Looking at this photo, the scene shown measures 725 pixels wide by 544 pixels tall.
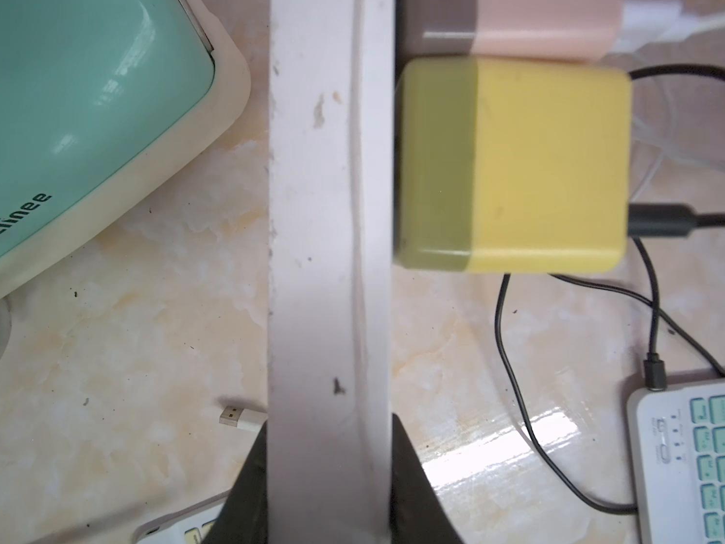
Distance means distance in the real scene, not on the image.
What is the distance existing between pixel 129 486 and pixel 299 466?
0.727 ft

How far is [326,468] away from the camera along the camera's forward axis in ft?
0.205

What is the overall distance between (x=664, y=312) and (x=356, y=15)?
0.278 m

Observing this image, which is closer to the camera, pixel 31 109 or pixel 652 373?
pixel 31 109

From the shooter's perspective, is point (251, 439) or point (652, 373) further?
point (652, 373)

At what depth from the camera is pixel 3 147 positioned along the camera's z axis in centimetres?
10.9

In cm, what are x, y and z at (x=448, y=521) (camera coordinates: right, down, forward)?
(1.5, 4.3, 6.5)

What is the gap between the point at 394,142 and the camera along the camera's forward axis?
0.218ft

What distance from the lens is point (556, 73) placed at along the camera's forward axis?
65mm

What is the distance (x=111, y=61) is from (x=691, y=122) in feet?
1.139

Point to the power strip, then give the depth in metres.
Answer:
[323, 225], 0.060 metres

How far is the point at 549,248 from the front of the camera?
0.220 feet

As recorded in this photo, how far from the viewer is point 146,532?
0.205m

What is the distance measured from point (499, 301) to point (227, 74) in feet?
0.704

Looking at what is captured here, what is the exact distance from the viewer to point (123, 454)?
20.2 cm

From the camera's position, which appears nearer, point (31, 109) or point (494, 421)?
point (31, 109)

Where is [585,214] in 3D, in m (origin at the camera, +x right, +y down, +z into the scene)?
(0.042, -0.011, 0.067)

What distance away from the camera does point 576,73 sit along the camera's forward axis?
0.066 m
